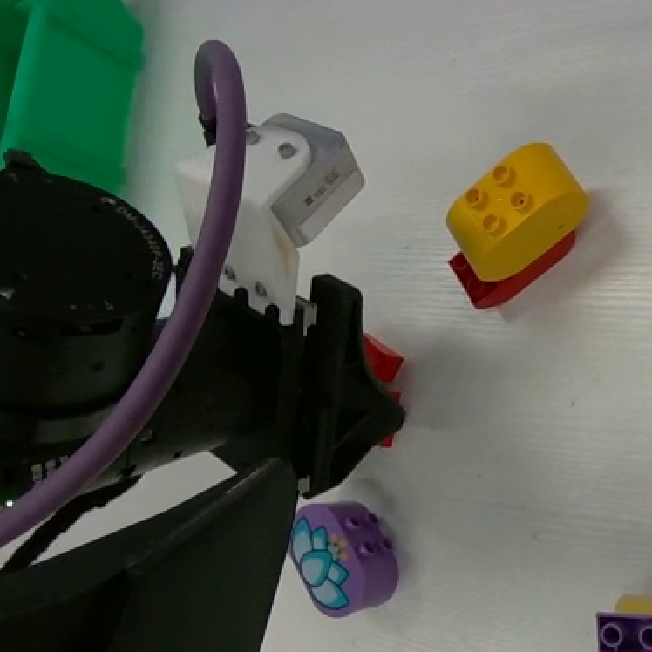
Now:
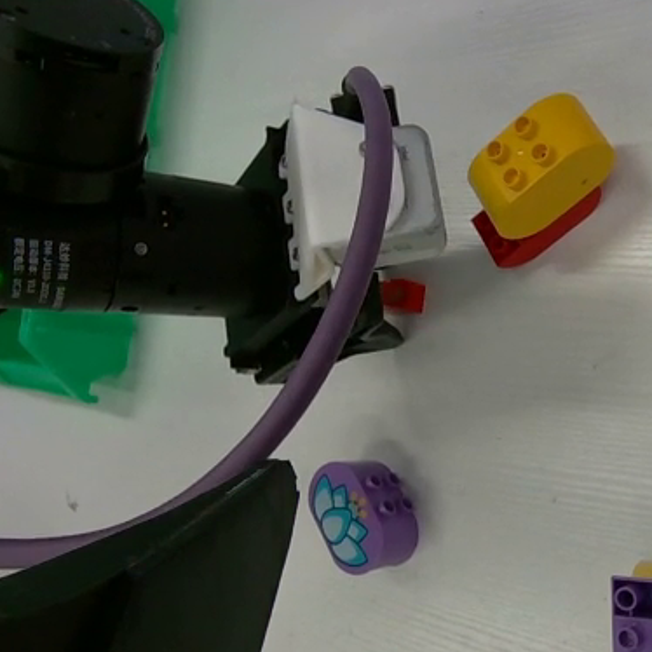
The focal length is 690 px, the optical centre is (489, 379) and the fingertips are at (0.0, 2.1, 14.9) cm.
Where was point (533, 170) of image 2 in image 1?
[511, 216]
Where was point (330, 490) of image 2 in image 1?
[309, 533]
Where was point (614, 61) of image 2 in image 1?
[584, 110]
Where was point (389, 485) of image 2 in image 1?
[369, 525]
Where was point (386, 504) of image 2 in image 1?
[366, 545]
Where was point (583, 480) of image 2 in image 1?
[562, 517]
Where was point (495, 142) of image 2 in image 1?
[474, 189]
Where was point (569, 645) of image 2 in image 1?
out of view
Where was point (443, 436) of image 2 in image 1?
[421, 476]
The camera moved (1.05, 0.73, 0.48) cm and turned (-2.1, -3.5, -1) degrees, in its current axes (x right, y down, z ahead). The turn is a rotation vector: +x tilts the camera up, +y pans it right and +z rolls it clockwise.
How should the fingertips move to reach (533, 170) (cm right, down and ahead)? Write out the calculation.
Match in image 1: (511, 216)
Lens distortion: small
Without the rotation = (511, 216) rotated by (2.1, 3.5, 1) degrees = (557, 189)
Disparity in x = 557 − 533 = 24 px
Pixels from centre = 557 − 489 = 68 px
Depth = (focal length × move right − pixels from centre × move ahead) / disparity = (690 × 1.05 − 68 × 0.48) / 24 = (724.5 − 32.64) / 24 = 691.86 / 24 = 28.8 cm
Right of the camera = (x − centre x) × depth / focal length = (533 − 489) × 28.8 / 690 = 1.8 cm
Down from the camera = (y − centre y) × depth / focal length = (170 − 379) × 28.8 / 690 = -8.7 cm
From the fingertips = (right, down, depth) − fingertips = (1.8, -8.7, 28.8) − (0.0, 2.1, 14.9) = (1.8, -10.8, 13.9) cm
Is that point where the fingertips would close? no
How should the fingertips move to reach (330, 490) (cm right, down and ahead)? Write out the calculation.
Match in image 1: (309, 533)
Lens distortion: small
Without the rotation = (309, 533) rotated by (2.1, 3.5, 1) degrees = (352, 502)
Disparity in x = 352 − 330 = 22 px
Pixels from centre = 352 − 489 = -137 px
Depth = (focal length × move right − pixels from centre × move ahead) / disparity = (690 × 1.05 − (-137) × 0.48) / 22 = (724.5 − (-65.76)) / 22 = 790.26 / 22 = 35.9 cm
Right of the camera = (x − centre x) × depth / focal length = (330 − 489) × 35.9 / 690 = -8.3 cm
Down from the camera = (y − centre y) × depth / focal length = (490 − 379) × 35.9 / 690 = 5.8 cm
From the fingertips = (right, down, depth) − fingertips = (-8.3, 5.8, 35.9) − (0.0, 2.1, 14.9) = (-8.3, 3.7, 21.0) cm
Is that point where the fingertips would close? no
